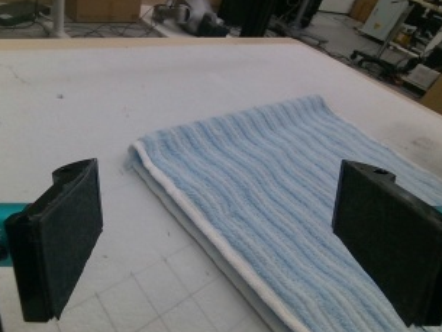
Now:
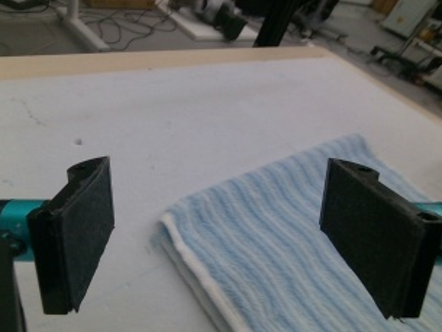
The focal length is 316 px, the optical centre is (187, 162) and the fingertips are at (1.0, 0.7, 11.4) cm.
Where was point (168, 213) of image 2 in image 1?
[139, 141]
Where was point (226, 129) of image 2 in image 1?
[195, 89]
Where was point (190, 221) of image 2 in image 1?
[159, 149]
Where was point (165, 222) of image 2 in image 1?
[137, 147]
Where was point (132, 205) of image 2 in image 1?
[107, 139]
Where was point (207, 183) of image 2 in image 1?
[175, 123]
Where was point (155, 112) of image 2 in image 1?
[131, 78]
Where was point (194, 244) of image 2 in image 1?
[162, 165]
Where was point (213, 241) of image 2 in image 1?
[179, 163]
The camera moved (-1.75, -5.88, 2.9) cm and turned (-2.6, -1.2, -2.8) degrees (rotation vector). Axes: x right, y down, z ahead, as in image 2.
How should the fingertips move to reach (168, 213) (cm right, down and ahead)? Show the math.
Match in image 1: (139, 141)
Lens distortion: small
Without the rotation = (139, 141) rotated by (2.6, 1.2, 2.8) degrees = (147, 124)
Shift in y = 124 - 213 = -89 px
Pixels from centre = 124 - 162 = -38 px
Depth = (focal length × move down - pixels from centre × move ahead) / shift = (316 × (-5.88) - (-38) × 2.9) / (-89) = (-1858.08 - (-110.2)) / (-89) = -1747.88 / (-89) = 19.6 cm
Right of the camera = (x - centre x) × depth / focal length = (168 - 187) × 19.6 / 316 = -1.2 cm
Down from the camera = (y - centre y) × depth / focal length = (213 - 162) × 19.6 / 316 = 3.2 cm
From the fingertips = (right, down, depth) - fingertips = (-1.2, 3.2, 19.6) - (1.0, 0.7, 11.4) = (-2.2, 2.5, 8.2) cm
Would the fingertips close on that exact spot? no
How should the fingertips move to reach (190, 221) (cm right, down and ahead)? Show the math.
Match in image 1: (159, 149)
Lens distortion: small
Without the rotation = (159, 149) rotated by (2.6, 1.2, 2.8) degrees = (167, 133)
Shift in y = 133 - 221 = -88 px
Pixels from centre = 133 - 162 = -29 px
Depth = (focal length × move down - pixels from centre × move ahead) / shift = (316 × (-5.88) - (-29) × 2.9) / (-88) = (-1858.08 - (-84.1)) / (-88) = -1773.98 / (-88) = 20.2 cm
Right of the camera = (x - centre x) × depth / focal length = (190 - 187) × 20.2 / 316 = 0.2 cm
Down from the camera = (y - centre y) × depth / focal length = (221 - 162) × 20.2 / 316 = 3.8 cm
From the fingertips = (right, down, depth) - fingertips = (0.2, 3.8, 20.2) - (1.0, 0.7, 11.4) = (-0.8, 3.1, 8.8) cm
Would the fingertips close on that exact spot? no
